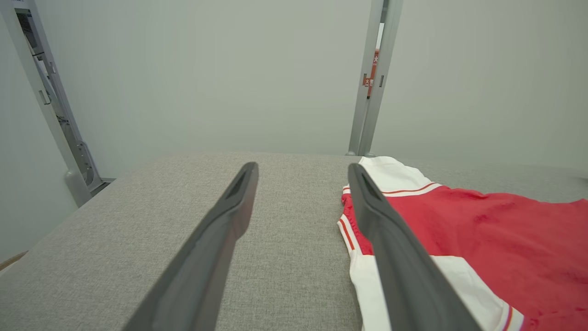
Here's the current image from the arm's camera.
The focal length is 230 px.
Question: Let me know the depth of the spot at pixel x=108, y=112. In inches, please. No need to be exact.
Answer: Approximately 30 in.

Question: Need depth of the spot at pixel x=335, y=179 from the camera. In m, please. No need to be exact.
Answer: Approximately 0.38 m.

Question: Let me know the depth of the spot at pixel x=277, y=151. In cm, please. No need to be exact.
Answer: Approximately 80 cm.

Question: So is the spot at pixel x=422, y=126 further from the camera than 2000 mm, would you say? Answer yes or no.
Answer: No.

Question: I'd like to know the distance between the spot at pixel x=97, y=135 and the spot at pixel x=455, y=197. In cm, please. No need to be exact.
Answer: Approximately 109 cm.

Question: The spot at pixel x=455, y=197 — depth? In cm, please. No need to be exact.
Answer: Approximately 32 cm.

